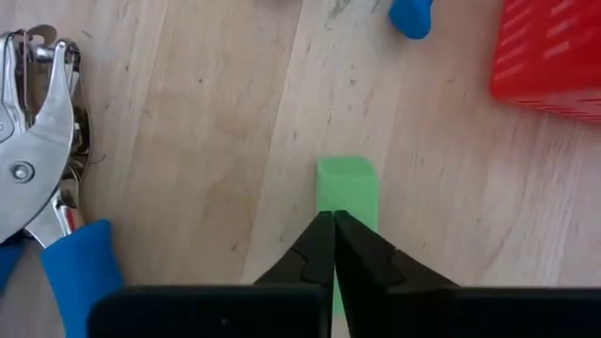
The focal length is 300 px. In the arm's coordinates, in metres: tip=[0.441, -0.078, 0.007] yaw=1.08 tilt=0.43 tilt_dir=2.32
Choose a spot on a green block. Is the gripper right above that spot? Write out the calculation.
Green block: at (347, 185)
Going straight down, the gripper lands at: (330, 220)
Offset right in the image ≈ 0.002 m
Offset up in the image ≈ 0.013 m
Image right, in the arm's axes = (cos(yaw), sin(yaw)) = (cos(1.08), sin(1.08)) = (0.471, 0.882)
Image up, in the arm's axes = (-sin(yaw), cos(yaw)) = (-0.882, 0.471)
Move = offset right × image right + offset up × image up = 0.002 × (0.471, 0.882) + 0.013 × (-0.882, 0.471) = (-0.011, 0.008) m
Target = tip + move = (0.441, -0.078) + (-0.011, 0.008) = (0.430, -0.070) m
Distance to move = √((-0.011)² + 0.008²) = 0.014 m
Lined up (within 0.02 m)? 0.014 < 0.02, so yes
